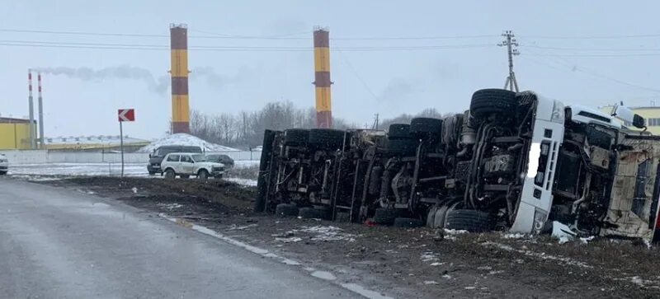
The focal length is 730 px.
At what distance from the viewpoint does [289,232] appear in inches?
433

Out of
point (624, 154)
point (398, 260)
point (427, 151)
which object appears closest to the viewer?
point (398, 260)

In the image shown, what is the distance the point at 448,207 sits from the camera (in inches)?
421

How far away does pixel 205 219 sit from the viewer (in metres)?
13.2

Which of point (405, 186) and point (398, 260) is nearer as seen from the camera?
point (398, 260)

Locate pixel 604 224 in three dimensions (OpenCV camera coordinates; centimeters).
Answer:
(354, 97, 939)

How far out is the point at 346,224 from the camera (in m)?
12.1

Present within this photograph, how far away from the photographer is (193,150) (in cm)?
4878

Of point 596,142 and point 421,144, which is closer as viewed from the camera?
point 596,142

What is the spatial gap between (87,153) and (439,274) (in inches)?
2315

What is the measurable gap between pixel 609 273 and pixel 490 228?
3078mm

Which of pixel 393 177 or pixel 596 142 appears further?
pixel 393 177

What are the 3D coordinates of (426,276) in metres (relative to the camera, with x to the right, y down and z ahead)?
(0.96, 1.25, 7.20)

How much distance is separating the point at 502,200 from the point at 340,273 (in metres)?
3.26

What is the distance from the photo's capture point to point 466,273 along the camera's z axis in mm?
7145

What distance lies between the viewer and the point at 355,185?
13.2 m

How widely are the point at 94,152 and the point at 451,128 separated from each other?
56.7 meters

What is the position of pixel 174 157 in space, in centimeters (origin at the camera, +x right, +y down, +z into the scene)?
(-760, 40, 3559)

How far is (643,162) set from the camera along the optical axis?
9.32 m

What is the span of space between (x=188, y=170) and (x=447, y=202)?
25.4 meters

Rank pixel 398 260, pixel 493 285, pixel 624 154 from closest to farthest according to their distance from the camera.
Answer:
1. pixel 493 285
2. pixel 398 260
3. pixel 624 154

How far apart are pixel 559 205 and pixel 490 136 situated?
51.9 inches

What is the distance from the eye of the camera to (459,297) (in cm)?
621
